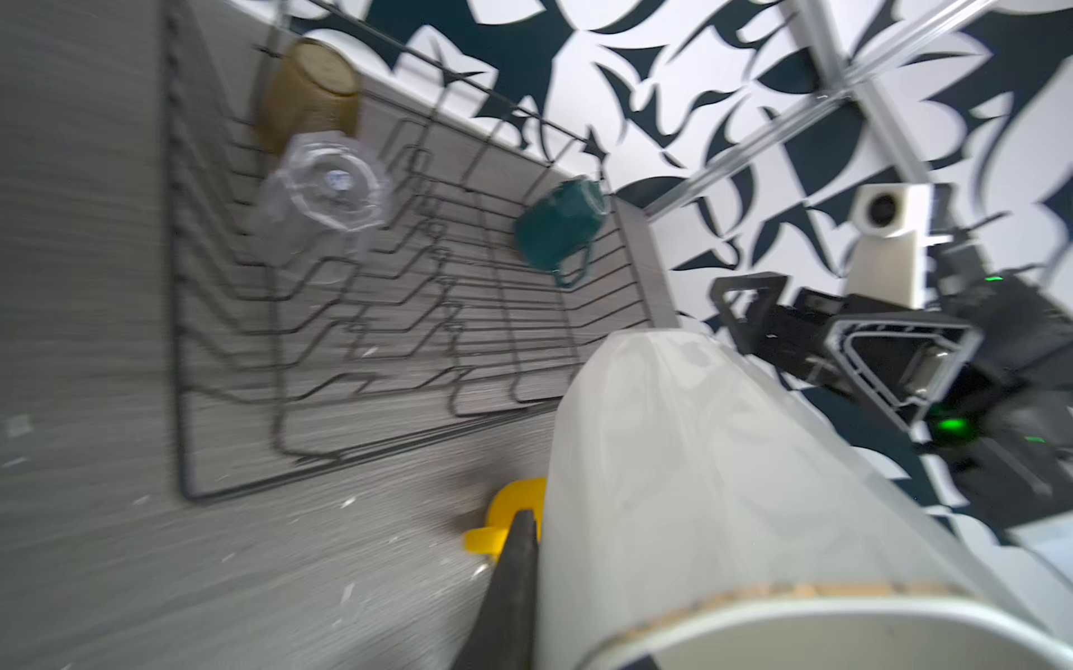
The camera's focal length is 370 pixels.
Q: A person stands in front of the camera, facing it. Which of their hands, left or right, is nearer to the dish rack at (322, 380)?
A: right
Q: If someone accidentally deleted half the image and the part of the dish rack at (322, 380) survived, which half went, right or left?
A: right
